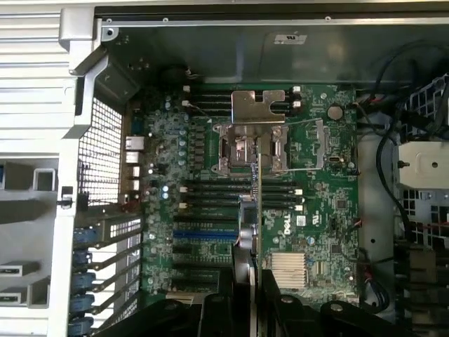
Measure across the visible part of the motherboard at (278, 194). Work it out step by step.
True size ≈ 28.8 cm
Opposite edges: (142, 196), (357, 194)
Size in pixels = sqrt((357 - 142)^2 + (196 - 194)^2) = 215 px
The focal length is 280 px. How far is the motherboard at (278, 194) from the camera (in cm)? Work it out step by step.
Depth = focal length * true size / size in pixels = 280 * 28.8 / 215 = 37.5 cm
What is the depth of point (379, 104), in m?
0.367
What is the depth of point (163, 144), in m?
0.382
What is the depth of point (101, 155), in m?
0.281
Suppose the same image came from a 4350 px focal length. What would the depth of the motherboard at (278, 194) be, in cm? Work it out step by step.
Depth = focal length * true size / size in pixels = 4350 * 28.8 / 215 = 582.7 cm
